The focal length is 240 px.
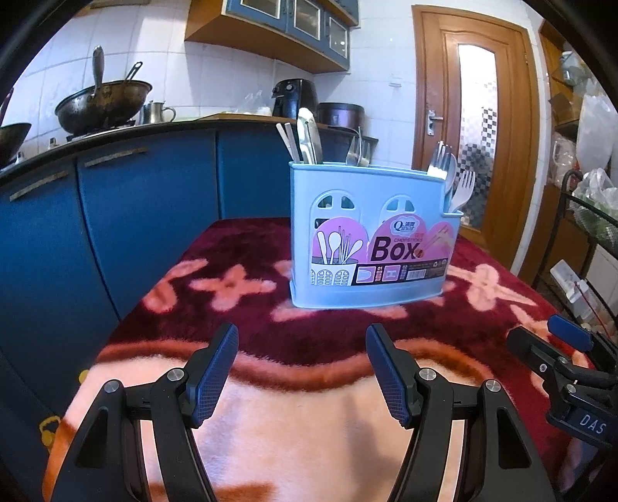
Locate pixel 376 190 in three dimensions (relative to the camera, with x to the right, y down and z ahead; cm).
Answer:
(6.1, -6.2, 18.9)

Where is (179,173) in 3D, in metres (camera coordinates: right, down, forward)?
(-0.309, -0.225, 0.501)

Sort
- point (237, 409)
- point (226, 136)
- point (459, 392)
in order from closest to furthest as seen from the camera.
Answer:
point (459, 392), point (237, 409), point (226, 136)

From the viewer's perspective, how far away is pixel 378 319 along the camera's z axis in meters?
0.216

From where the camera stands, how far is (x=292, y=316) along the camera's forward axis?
222mm

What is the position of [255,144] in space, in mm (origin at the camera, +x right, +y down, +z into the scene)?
(-151, -376, 669)

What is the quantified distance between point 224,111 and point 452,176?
3.889ft

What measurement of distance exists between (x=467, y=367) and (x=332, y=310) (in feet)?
0.465

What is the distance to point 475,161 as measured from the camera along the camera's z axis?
111.1 cm

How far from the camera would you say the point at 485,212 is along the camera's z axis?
1.191 meters

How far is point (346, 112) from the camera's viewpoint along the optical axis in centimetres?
121.7

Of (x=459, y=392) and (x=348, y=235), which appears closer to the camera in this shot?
(x=459, y=392)

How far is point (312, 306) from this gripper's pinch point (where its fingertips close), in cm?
11.0

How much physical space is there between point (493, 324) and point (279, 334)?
0.752ft

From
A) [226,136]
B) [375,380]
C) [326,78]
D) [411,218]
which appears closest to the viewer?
[375,380]

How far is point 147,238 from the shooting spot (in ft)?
1.586

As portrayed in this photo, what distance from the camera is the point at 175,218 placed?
0.535 metres

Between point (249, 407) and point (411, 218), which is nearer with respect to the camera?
point (249, 407)

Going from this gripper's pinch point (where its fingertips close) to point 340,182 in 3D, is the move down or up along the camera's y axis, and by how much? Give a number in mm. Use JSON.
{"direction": "up", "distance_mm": 102}

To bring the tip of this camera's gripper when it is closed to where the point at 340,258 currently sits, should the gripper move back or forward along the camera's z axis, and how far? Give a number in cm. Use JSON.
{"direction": "forward", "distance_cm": 8.5}

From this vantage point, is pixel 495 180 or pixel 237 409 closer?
pixel 237 409

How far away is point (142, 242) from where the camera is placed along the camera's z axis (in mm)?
476

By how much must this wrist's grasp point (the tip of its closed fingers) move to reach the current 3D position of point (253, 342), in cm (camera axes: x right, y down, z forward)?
(-4.1, 2.9, 5.4)

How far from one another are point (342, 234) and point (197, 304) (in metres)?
0.161

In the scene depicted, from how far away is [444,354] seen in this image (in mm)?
169

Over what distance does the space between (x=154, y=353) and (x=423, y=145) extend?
164.3 centimetres

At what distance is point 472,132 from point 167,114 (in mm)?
1640
